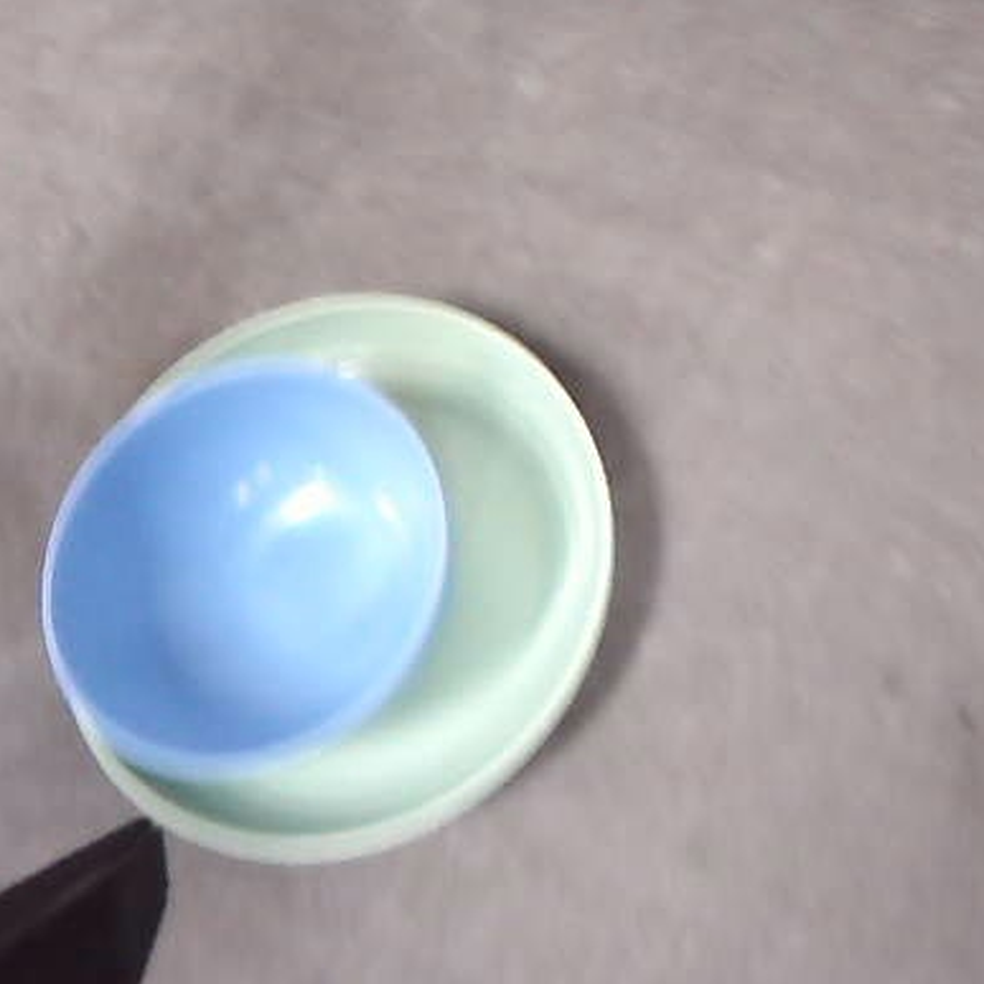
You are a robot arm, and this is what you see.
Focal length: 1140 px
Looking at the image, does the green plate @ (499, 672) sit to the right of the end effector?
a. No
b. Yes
a
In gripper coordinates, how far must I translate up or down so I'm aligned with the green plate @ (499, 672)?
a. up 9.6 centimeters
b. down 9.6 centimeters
b
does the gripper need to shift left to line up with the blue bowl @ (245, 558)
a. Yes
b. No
a
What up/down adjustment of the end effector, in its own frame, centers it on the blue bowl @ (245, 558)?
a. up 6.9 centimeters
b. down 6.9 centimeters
b
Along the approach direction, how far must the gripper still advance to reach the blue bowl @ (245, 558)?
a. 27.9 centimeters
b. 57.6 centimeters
a
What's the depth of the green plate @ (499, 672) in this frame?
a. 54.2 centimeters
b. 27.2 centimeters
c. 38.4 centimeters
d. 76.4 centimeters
c
